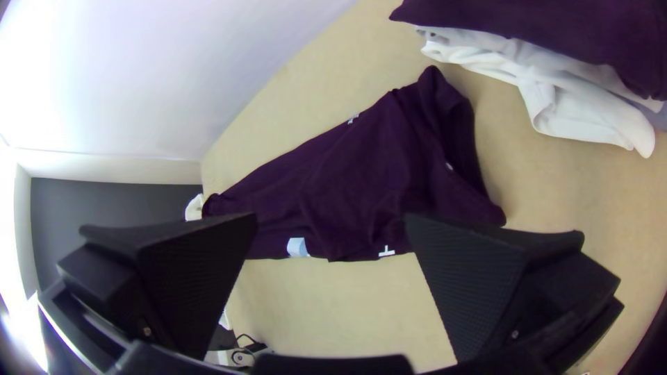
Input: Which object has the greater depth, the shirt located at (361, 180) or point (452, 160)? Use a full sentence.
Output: Between the shirt located at (361, 180) and point (452, 160), the one lying at greater depth is the shirt located at (361, 180).
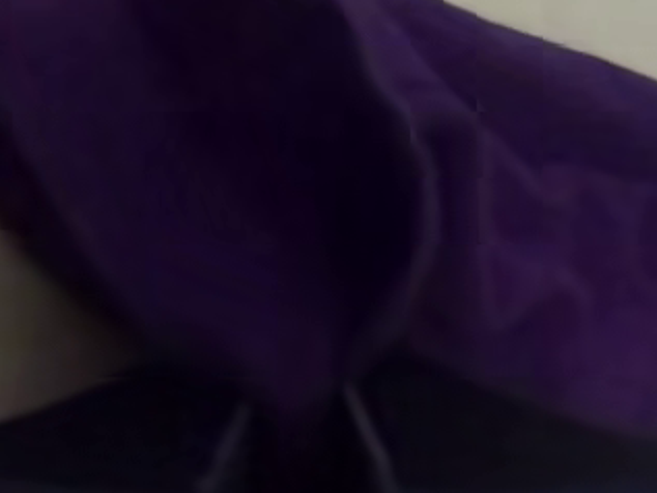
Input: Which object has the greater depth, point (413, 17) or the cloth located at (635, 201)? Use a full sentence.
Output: Between point (413, 17) and the cloth located at (635, 201), the one lying at greater depth is the cloth located at (635, 201).
